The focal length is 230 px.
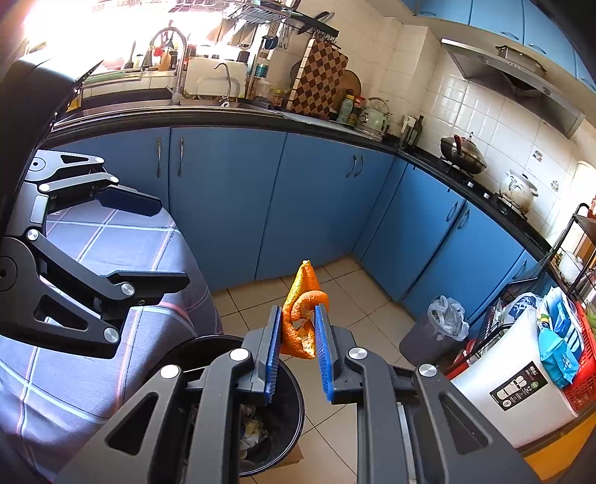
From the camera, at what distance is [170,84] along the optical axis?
0.69 m

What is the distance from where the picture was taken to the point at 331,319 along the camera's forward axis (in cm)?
106.5

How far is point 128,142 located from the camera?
1.339 feet

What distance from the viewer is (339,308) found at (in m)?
1.14

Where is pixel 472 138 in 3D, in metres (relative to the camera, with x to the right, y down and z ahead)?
(1.153, -0.759, 1.036)

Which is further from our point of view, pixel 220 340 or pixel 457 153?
pixel 457 153

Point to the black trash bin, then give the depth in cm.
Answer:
(294, 395), 27.7 cm

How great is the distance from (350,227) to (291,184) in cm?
53.5

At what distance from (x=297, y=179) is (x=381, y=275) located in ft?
2.63

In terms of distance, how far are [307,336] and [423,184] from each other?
1.12 meters

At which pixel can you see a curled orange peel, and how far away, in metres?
(302, 313), 0.121 metres

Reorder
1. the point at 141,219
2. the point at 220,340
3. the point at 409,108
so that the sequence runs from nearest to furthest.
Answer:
the point at 220,340
the point at 141,219
the point at 409,108

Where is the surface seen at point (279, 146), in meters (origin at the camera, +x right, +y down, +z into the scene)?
(-0.058, -0.345, 0.685)

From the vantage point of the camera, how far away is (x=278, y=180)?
77.4 cm

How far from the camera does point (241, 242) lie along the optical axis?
0.87 m

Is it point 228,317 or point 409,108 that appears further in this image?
point 409,108

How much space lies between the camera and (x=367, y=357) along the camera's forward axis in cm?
7.5

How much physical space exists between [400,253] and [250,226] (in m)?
0.81

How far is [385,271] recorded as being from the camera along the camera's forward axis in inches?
49.78
